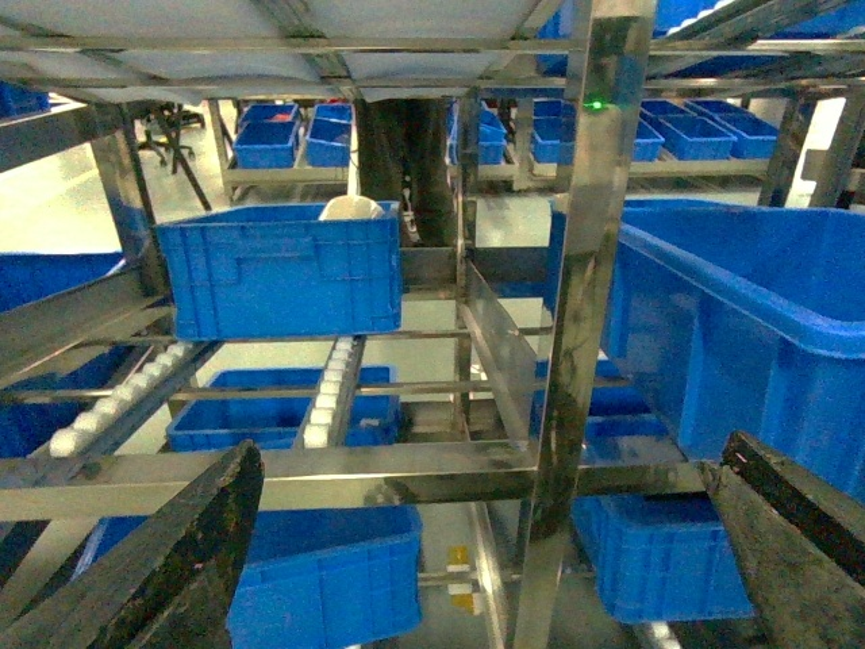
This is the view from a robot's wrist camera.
What forward distance along the approach axis separates the fingertips from the rack at x=484, y=476? -> 0.27 m
